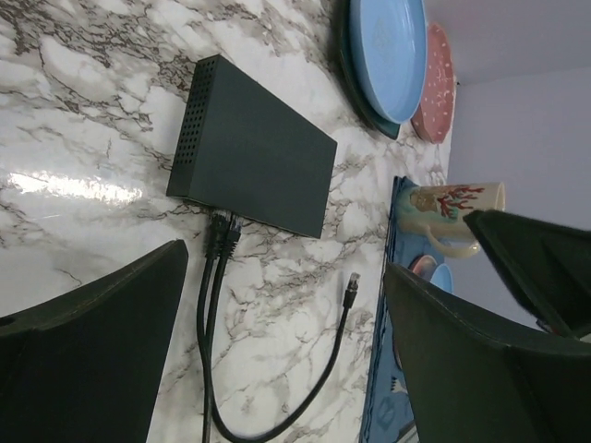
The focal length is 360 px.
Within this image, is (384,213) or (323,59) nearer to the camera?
(323,59)

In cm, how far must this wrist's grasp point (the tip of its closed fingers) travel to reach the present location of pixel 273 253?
18.8

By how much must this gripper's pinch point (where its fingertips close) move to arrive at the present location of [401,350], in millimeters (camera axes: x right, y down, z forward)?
(43, 26, -21)

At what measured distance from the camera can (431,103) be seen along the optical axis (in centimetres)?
63.3

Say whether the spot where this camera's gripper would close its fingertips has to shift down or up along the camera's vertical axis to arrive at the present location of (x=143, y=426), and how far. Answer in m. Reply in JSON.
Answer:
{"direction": "down", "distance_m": 0.044}

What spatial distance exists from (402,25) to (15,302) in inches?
20.42

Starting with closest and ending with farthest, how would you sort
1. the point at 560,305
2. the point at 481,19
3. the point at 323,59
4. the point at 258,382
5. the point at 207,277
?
the point at 560,305
the point at 207,277
the point at 258,382
the point at 323,59
the point at 481,19

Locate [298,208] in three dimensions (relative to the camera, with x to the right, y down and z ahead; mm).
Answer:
(1, -16, 319)

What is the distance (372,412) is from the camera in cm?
52.9

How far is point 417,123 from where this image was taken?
578mm

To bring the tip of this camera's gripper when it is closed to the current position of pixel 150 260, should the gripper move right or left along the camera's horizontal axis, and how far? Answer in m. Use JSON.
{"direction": "left", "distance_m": 0.047}

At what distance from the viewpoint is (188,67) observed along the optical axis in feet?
0.818

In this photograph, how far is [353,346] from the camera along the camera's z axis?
479 mm

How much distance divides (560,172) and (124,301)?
824 mm

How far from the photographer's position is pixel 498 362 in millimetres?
66

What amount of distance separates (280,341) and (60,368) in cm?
29.4

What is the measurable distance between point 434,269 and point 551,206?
27.7cm

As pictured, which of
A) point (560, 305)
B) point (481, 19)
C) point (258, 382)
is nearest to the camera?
point (560, 305)

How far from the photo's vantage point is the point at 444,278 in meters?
0.695

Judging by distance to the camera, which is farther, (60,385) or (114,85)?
(114,85)

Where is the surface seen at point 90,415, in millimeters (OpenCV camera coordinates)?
(-49, 45, 84)

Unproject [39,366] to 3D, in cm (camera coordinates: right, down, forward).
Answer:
(-4.9, 2.7, 6.8)

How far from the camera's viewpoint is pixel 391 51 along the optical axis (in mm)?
469

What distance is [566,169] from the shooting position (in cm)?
68.9

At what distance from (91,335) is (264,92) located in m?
0.228

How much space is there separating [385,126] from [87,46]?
349 mm

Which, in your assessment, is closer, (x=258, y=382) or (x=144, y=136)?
(x=144, y=136)
